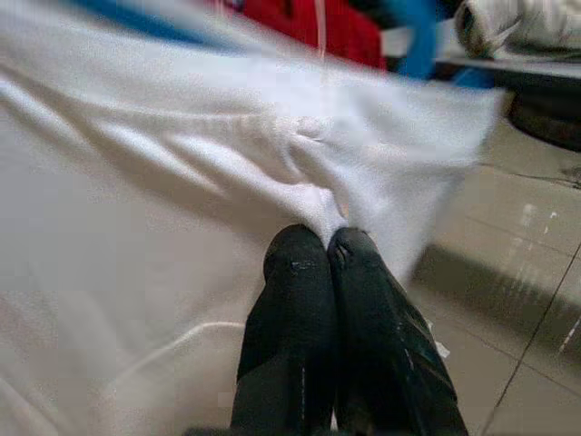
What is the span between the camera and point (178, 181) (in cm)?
10.8

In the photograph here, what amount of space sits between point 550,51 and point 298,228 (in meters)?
0.593

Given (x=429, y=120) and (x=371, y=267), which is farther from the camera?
(x=429, y=120)

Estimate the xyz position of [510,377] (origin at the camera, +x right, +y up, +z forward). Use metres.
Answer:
(0.562, -0.405, 0.926)

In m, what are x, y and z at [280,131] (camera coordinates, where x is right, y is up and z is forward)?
(-0.003, 0.022, 0.091)

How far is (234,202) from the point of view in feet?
0.334

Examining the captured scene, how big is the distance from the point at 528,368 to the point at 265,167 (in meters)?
1.130

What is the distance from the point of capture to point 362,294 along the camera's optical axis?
6.6 centimetres

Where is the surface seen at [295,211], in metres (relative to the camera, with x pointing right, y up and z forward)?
(0.001, 0.002, 0.096)

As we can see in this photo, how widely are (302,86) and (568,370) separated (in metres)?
1.205

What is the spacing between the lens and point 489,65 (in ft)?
1.663

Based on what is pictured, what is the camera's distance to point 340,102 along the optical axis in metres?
0.098

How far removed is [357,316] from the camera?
64 millimetres

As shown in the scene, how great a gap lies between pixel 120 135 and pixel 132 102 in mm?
12

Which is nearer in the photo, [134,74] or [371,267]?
[371,267]

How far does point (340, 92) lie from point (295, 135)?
0.77 inches

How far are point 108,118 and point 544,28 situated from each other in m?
0.592

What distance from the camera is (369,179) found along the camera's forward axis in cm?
10.2

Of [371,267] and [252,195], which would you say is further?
[252,195]

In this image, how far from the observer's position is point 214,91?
0.097 meters

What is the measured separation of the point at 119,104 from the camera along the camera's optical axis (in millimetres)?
110
